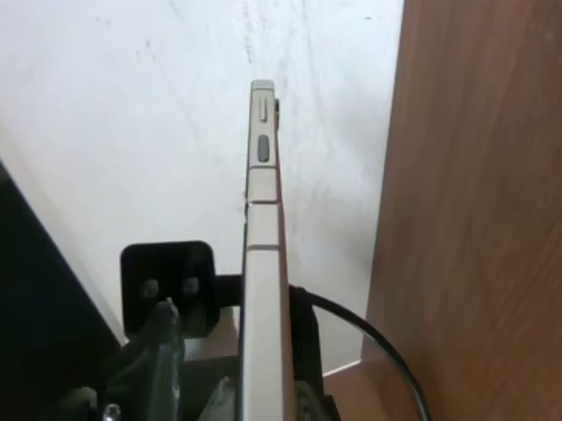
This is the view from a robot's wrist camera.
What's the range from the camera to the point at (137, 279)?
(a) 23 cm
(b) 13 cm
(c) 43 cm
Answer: a
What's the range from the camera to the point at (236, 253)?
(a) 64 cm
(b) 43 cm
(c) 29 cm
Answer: a
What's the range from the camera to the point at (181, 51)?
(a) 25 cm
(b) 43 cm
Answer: b
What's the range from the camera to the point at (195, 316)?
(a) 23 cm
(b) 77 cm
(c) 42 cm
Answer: a
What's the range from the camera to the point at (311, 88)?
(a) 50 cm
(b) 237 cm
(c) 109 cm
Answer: a
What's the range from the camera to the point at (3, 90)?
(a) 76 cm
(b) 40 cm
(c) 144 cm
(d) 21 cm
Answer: b
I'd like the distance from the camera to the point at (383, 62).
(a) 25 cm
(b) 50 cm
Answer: b
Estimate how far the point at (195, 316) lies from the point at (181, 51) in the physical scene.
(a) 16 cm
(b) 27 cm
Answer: b
